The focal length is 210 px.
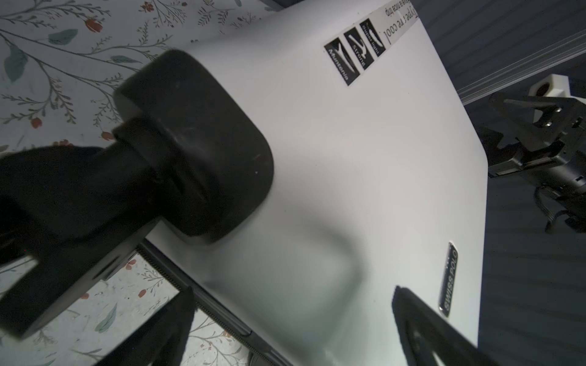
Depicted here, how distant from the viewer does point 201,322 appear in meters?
0.257

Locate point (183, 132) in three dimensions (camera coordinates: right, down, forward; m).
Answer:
(-0.040, -0.018, 0.075)

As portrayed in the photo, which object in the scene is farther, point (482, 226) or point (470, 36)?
point (470, 36)

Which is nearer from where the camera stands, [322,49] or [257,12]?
[322,49]

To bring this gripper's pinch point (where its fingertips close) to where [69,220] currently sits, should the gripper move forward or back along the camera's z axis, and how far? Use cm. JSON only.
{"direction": "back", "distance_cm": 3.0}

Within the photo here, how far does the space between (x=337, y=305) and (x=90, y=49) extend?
1.216 feet

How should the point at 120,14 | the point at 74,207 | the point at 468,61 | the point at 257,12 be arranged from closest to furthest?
the point at 74,207
the point at 120,14
the point at 257,12
the point at 468,61

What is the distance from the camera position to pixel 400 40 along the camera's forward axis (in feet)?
0.651

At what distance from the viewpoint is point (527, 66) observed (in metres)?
0.544

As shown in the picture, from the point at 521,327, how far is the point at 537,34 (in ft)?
2.146

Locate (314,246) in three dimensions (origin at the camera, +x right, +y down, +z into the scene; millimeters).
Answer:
(11, 29, 102)

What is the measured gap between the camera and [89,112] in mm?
239

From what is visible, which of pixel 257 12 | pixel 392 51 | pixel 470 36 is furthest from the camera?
pixel 470 36

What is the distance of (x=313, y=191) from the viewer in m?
0.105

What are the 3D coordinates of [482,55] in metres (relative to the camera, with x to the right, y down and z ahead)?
(0.498, -0.314, 0.540)

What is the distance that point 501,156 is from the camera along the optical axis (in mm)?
296

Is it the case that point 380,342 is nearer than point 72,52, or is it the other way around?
point 380,342

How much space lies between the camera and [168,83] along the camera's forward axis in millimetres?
77

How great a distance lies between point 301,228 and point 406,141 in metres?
0.120

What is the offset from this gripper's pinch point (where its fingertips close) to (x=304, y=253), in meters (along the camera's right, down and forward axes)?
(0.006, -0.019, 0.005)

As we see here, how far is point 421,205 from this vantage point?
0.159m

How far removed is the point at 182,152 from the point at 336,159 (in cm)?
7.8

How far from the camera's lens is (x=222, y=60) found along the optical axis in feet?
0.300

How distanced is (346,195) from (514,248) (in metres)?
0.694

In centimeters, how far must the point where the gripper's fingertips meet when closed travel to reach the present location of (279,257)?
2.0

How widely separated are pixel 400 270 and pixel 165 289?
258 mm

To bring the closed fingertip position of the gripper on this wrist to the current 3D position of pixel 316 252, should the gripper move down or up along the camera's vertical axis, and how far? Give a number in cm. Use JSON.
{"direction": "up", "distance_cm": 1.9}
